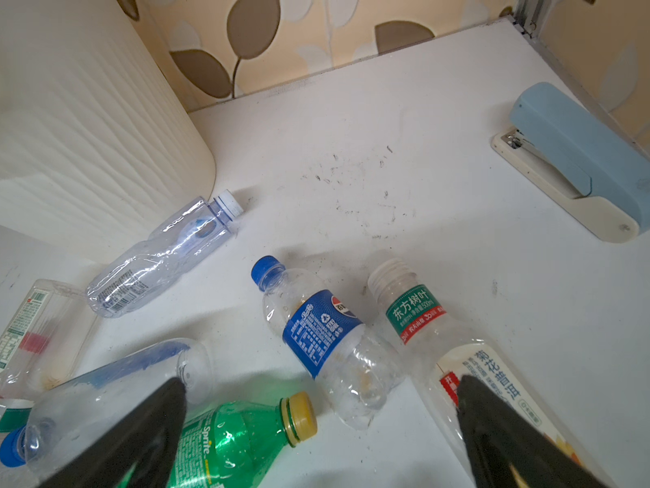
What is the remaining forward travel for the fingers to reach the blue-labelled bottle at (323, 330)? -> 0.10 m
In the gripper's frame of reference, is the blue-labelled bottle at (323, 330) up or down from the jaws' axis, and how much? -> 0.06 m down
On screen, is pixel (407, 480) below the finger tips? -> yes
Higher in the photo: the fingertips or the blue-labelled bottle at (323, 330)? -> the blue-labelled bottle at (323, 330)
